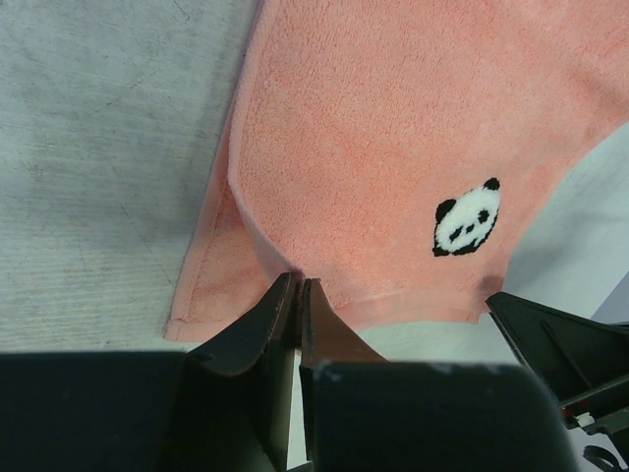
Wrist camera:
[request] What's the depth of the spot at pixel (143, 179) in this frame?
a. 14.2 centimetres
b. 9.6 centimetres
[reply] a
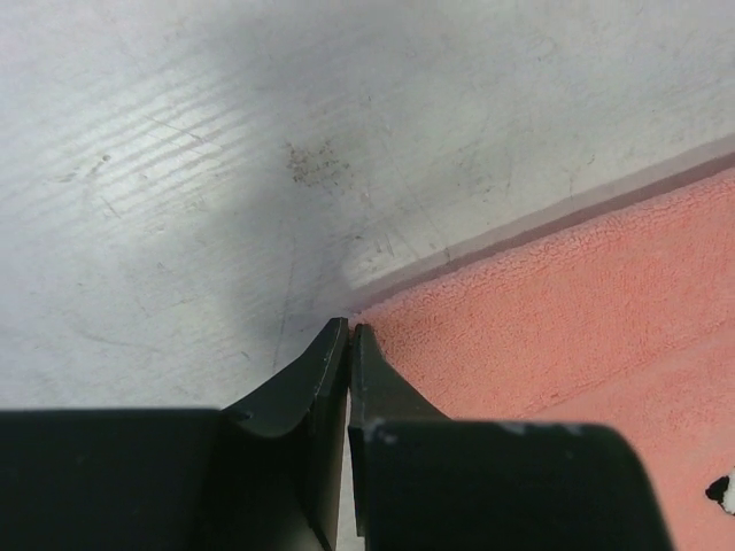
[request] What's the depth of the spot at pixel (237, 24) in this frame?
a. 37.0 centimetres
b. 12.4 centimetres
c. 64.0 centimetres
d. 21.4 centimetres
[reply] b
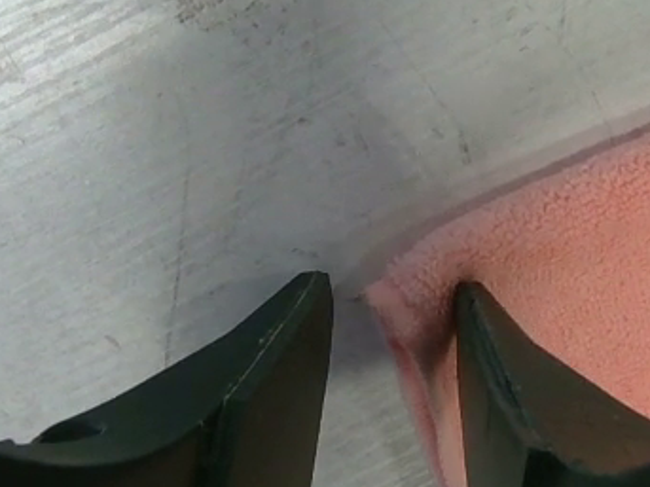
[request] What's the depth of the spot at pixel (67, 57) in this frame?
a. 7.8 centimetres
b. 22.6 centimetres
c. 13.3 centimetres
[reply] c
